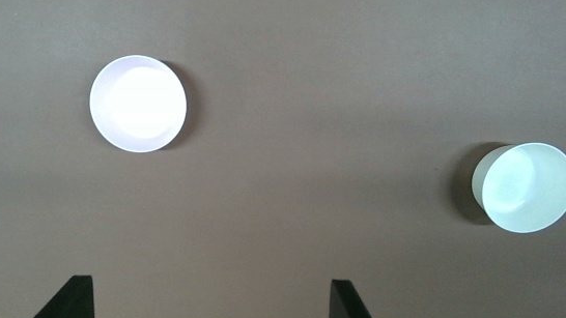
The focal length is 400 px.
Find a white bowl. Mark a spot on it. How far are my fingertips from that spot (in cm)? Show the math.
Where the fingertips would meet: at (212, 302), depth ≈ 16.4 cm
White bowl: at (524, 189), depth ≈ 53.1 cm
Ahead = object depth - fingertip depth = 53.1 - 16.4 = 36.7 cm
Right of the fingertips ≈ 39.3 cm
Down from the fingertips ≈ -1.1 cm
Distance = sqrt(ahead^2 + right^2 + down^2) = sqrt(36.7^2 + 39.3^2 + (-1.1)^2) = 53.8 cm
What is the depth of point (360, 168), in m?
0.548
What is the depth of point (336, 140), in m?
0.542
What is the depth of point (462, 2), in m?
0.506
